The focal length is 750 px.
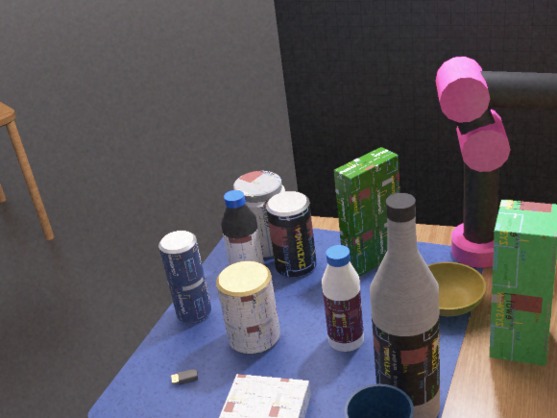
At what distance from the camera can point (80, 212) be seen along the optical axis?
8.695ft

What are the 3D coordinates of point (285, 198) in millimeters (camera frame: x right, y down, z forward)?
(11, -16, 1136)

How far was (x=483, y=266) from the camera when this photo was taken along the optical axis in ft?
3.69

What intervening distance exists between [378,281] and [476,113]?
32.1 centimetres

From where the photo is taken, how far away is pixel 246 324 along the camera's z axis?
1003 mm

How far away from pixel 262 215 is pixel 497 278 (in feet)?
1.32

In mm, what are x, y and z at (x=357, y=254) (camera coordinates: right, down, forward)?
(119, 68, 1126)

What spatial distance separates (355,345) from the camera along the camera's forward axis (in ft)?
3.33

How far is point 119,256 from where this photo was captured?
2.40 meters

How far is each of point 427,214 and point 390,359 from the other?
0.71 meters

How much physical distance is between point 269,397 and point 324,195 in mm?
688

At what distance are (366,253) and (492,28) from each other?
455 millimetres

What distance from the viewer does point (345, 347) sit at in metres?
1.01

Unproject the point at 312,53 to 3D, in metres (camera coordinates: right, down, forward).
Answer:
(0.063, -0.288, 1.389)

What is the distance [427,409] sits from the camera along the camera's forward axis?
0.88m

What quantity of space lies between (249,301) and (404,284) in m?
0.26

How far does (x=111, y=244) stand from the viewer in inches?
96.70

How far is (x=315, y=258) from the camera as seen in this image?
3.853 feet
